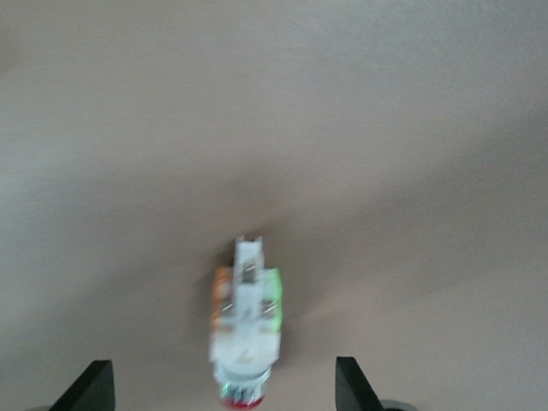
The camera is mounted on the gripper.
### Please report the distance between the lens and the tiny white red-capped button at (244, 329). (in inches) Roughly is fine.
Looks like 7 inches.

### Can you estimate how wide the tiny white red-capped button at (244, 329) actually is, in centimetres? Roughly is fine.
Close to 3 centimetres.

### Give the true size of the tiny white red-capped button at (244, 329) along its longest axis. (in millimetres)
Somewhere around 83 millimetres.

